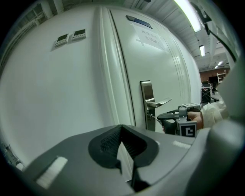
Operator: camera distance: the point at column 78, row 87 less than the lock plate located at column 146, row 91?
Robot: yep
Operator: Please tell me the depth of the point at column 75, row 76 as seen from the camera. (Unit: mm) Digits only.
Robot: 200
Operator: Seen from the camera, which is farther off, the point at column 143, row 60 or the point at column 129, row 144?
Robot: point at column 143, row 60
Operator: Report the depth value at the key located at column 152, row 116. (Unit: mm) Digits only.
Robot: 296
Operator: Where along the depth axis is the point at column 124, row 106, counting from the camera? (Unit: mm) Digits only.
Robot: 253
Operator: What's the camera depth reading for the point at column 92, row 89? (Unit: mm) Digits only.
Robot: 221
